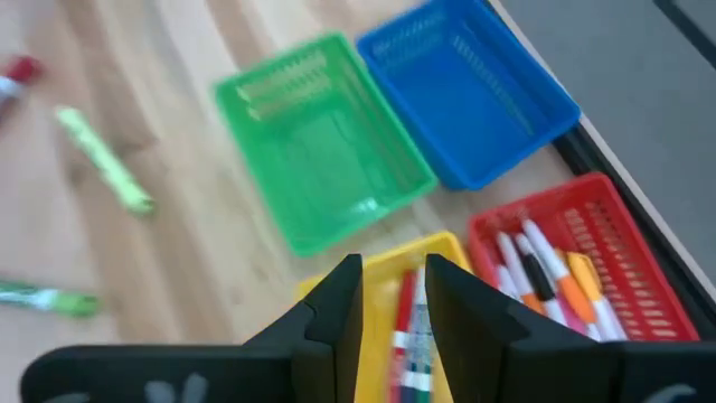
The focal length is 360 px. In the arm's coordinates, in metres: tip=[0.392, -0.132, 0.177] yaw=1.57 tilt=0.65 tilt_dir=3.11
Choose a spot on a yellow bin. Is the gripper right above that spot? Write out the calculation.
Yellow bin: pixel (386, 266)
Going straight down, the gripper lands at: (367, 294)
Error right in the picture ~ 0.012 m
Error up in the picture ~ 0.018 m
Picture right, in the arm's axes = (cos(yaw), sin(yaw)) = (cos(1.57), sin(1.57)) = (0.001, 1.000)
Picture up, in the arm's axes = (-sin(yaw), cos(yaw)) = (-1.000, 0.001)
Move = error right * picture right + error up * picture up = 0.012 * (0.001, 1.000) + 0.018 * (-1.000, 0.001) = (-0.018, 0.012) m
Goal = tip + move = (0.392, -0.132) + (-0.018, 0.012) = (0.374, -0.120) m
Distance to move = sqrt((-0.018)**2 + 0.012**2) = 0.022 m
Lined up (within 0.02 m)? 0.022 >= 0.02, so no
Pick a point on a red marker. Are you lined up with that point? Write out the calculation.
Red marker: pixel (24, 71)
Going straight down, the gripper lands at: (367, 294)
Error right in the picture ~ -0.315 m
Error up in the picture ~ 0.199 m
Picture right, in the arm's axes = (cos(yaw), sin(yaw)) = (cos(1.57), sin(1.57)) = (0.001, 1.000)
Picture up, in the arm's axes = (-sin(yaw), cos(yaw)) = (-1.000, 0.001)
Move = error right * picture right + error up * picture up = -0.315 * (0.001, 1.000) + 0.199 * (-1.000, 0.001) = (-0.199, -0.315) m
Goal = tip + move = (0.392, -0.132) + (-0.199, -0.315) = (0.193, -0.447) m
Distance to move = sqrt((-0.199)**2 + (-0.315)**2) = 0.373 m
Lined up (within 0.02 m)? 0.373 >= 0.02, so no
